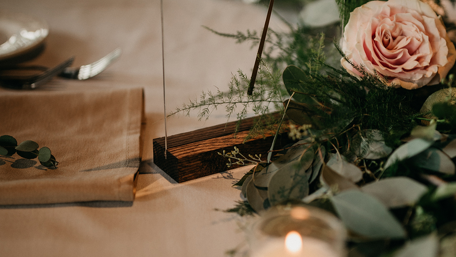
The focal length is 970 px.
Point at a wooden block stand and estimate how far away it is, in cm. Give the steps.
Position in the image: (211, 145)
Edge pixels: (154, 162), (285, 134)
Apparent span = sqrt((285 - 154)^2 + (162 - 134)^2) = 134 px
Physical span ≈ 8.6 cm
Depth = focal length * physical span / apparent span = 970 * 8.6 / 134 = 62.3 cm
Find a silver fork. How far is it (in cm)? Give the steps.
Position in the image: (91, 67)
Edge pixels: (65, 78), (121, 54)
Apparent span = sqrt((121 - 65)^2 + (78 - 54)^2) = 61 px
Physical span ≈ 4.7 cm
Depth = focal length * physical span / apparent span = 970 * 4.7 / 61 = 74.7 cm
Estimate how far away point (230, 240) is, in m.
0.56
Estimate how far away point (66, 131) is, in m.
0.65
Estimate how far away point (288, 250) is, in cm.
49.2
